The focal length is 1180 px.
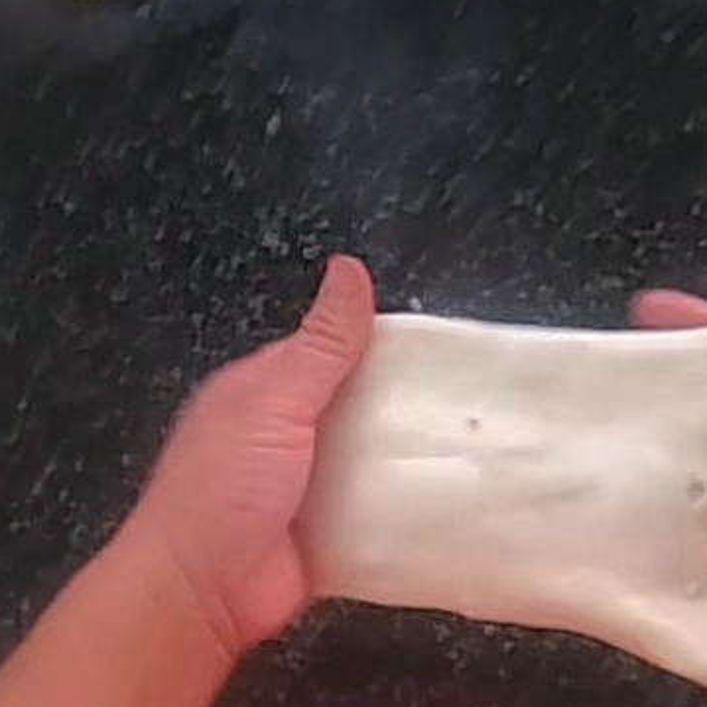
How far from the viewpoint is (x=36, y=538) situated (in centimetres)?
49.8

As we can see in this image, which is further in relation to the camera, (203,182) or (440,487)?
(203,182)

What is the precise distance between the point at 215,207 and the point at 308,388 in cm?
17.0

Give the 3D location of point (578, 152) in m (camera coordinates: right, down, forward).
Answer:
(0.093, -0.083, 0.532)

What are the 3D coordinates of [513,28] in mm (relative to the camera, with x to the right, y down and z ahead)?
(66, -137, 541)

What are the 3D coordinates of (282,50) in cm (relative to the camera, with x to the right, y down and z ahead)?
(-3.3, -13.3, 54.2)

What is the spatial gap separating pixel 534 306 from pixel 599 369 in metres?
0.142

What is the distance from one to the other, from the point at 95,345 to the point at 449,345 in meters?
0.193

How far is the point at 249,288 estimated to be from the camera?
20.64 inches

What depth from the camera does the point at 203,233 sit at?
1.728 feet

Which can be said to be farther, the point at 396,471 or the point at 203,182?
the point at 203,182

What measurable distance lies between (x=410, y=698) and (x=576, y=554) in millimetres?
151

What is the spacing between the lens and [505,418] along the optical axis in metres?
0.381

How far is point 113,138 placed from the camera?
1.749 ft

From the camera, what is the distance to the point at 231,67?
0.541m

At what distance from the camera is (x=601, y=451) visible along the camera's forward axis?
375 mm

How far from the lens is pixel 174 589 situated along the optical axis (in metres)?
0.356

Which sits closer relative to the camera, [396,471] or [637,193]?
[396,471]

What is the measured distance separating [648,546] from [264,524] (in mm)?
116

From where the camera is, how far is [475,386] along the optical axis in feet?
1.260

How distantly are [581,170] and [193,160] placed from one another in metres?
0.166
